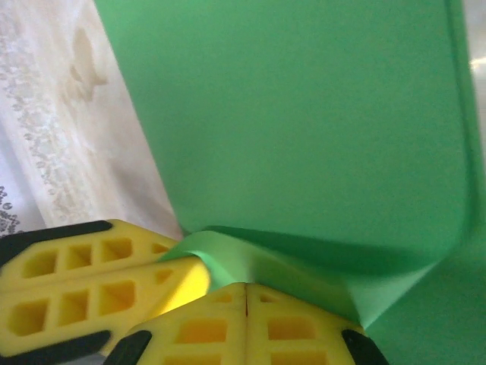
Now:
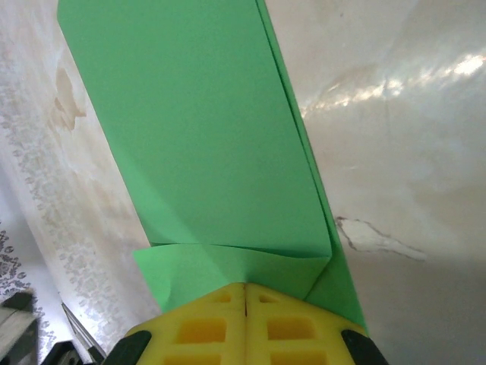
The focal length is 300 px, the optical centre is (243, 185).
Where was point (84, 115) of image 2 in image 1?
[106, 82]
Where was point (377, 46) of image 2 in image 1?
out of view
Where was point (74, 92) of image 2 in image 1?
[95, 55]
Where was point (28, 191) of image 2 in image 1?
[39, 175]
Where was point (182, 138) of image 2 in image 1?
[238, 95]
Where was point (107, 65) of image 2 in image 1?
[138, 13]
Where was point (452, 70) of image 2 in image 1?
out of view
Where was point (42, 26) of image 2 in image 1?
out of view
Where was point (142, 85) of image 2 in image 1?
[185, 31]
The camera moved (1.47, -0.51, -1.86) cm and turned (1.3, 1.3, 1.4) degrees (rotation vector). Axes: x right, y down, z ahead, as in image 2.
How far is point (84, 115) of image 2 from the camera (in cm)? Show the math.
Same point in image 1: (106, 82)
Lens distortion: small
Without the rotation = (106, 82) rotated by (-1.3, -1.3, -1.4) degrees = (96, 92)
Parallax in y = 92 − 115 = -23 px
Pixels from centre = 92 − 185 = -93 px
Depth = (focal length × move down − pixels from centre × move ahead) / parallax = (300 × (-0.51) − (-93) × (-1.86)) / (-23) = (-153 − 172.98) / (-23) = -325.98 / (-23) = 14.2 cm
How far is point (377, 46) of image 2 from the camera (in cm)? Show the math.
Same point in image 1: out of view, so can't triangulate
Estimated depth ≈ 4.5 cm
